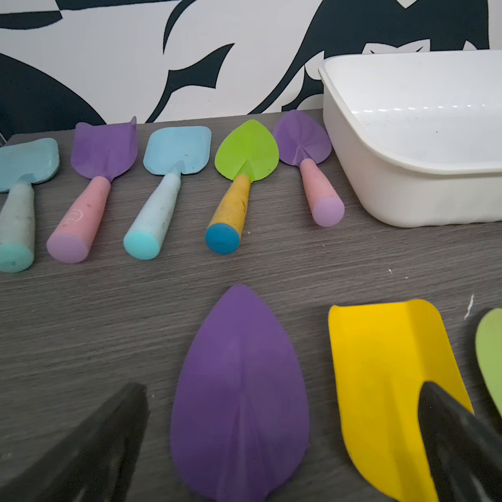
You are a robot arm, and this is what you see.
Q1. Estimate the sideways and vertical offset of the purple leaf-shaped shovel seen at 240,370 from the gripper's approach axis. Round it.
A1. It's 2 cm left and 4 cm down.

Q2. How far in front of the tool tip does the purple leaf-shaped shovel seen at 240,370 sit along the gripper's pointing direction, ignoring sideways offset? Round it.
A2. About 5 cm along the axis.

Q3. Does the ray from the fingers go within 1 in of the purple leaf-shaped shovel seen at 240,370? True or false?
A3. False

